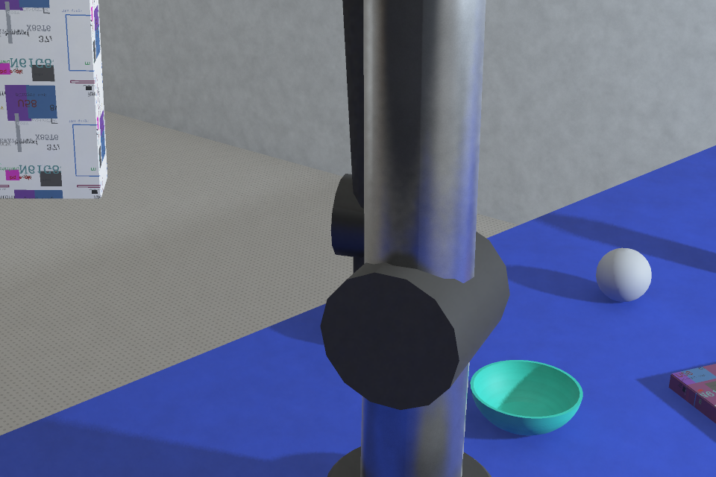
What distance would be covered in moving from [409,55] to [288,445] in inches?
16.96

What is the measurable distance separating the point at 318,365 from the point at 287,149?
3.35m

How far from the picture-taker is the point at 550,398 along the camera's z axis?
3.289ft

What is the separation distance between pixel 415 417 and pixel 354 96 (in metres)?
0.36

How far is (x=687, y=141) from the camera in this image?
3274 mm

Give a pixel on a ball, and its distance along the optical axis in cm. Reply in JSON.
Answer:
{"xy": [623, 274], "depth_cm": 119.1}

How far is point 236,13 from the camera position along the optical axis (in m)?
4.33

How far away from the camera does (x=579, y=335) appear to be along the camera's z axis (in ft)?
3.77

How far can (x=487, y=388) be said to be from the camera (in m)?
1.00

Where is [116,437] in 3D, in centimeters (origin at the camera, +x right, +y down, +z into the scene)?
(-22.4, 18.6, 94.8)

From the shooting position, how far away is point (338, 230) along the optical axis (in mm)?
1068

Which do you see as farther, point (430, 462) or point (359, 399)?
point (359, 399)

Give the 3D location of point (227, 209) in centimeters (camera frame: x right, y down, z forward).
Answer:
(-49.6, -10.9, 386.2)

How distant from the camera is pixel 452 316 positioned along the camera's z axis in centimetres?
70.1

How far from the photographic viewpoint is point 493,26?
3.58 m

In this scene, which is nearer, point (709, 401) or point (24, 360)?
point (709, 401)

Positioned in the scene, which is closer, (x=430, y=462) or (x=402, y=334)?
(x=402, y=334)

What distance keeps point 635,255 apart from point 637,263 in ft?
0.04
